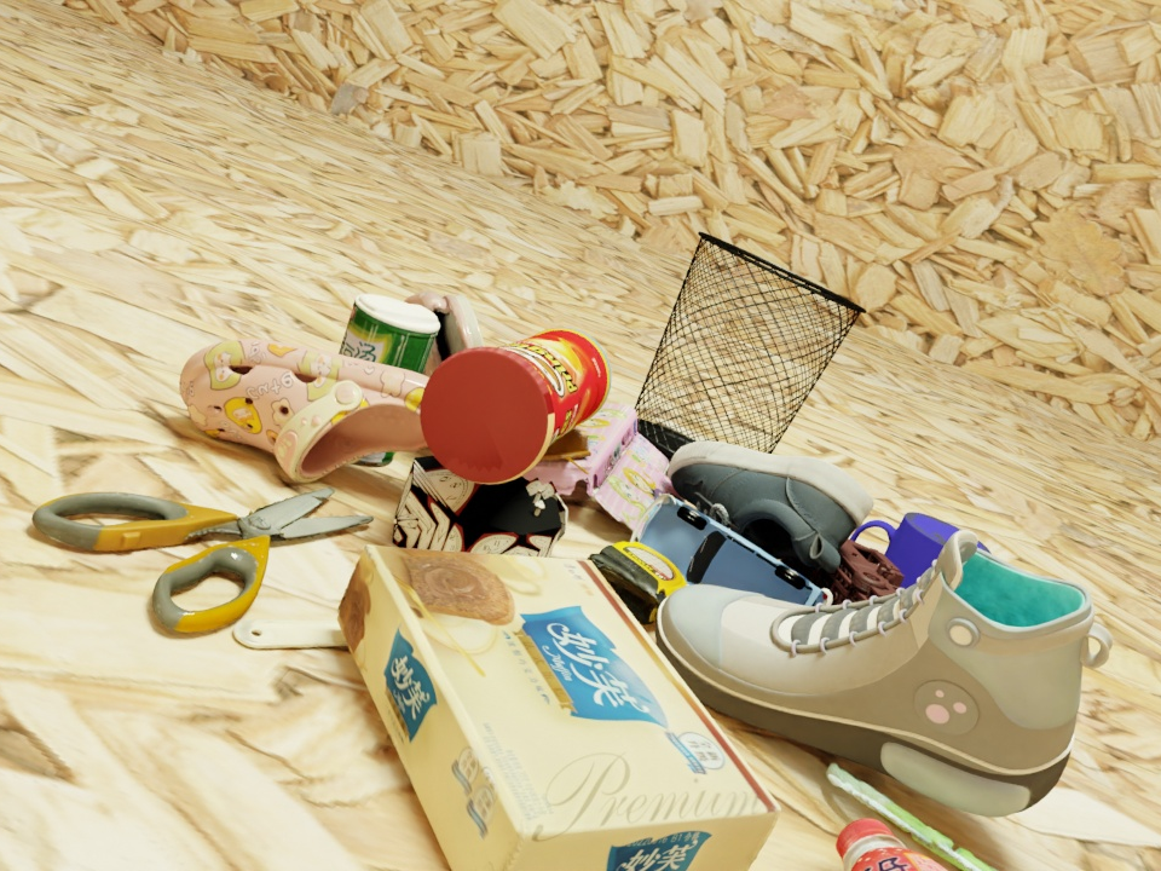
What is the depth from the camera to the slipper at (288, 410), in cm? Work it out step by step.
Opposite edges: (180, 393), (424, 439)
True size across the view ≈ 17.5 cm
Size in the image = sqrt((424 - 180)^2 + (439 - 393)^2) = 248 px
Focal length ≈ 1110 px
Depth = focal length * true size / size in the image = 1110 * 17.5 / 248 = 78.3 cm
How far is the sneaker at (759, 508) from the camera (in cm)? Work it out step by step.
Opposite edges: (671, 457), (839, 558)
True size across the view ≈ 16.2 cm
Size in the image = sqrt((839 - 671)^2 + (558 - 457)^2) = 196 px
Depth = focal length * true size / size in the image = 1110 * 16.2 / 196 = 91.7 cm
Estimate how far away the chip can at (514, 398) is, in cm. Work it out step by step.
Opposite edges: (419, 405), (602, 404)
True size across the view ≈ 13.0 cm
Size in the image = sqrt((602 - 419)^2 + (405 - 404)^2) = 183 px
Depth = focal length * true size / size in the image = 1110 * 13.0 / 183 = 78.9 cm
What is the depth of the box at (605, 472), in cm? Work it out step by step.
Opposite edges: (552, 488), (635, 412)
True size across the view ≈ 10.0 cm
Size in the image = sqrt((635 - 552)^2 + (488 - 412)^2) = 113 px
Depth = focal length * true size / size in the image = 1110 * 10.0 / 113 = 98.2 cm
